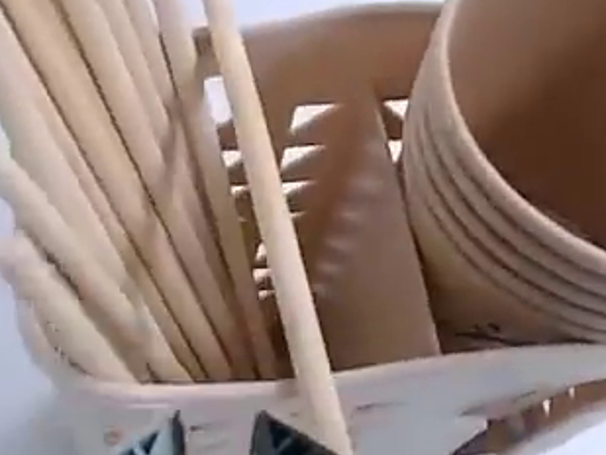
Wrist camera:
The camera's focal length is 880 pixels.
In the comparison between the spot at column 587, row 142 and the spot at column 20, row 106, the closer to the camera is the spot at column 20, row 106.
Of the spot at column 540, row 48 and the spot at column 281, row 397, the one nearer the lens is the spot at column 281, row 397.
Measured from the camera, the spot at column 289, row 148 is 8 inches away.
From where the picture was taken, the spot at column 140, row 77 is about 6 inches away.
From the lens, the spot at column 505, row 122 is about 8 inches away.
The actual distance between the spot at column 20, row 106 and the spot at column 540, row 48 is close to 4 inches.
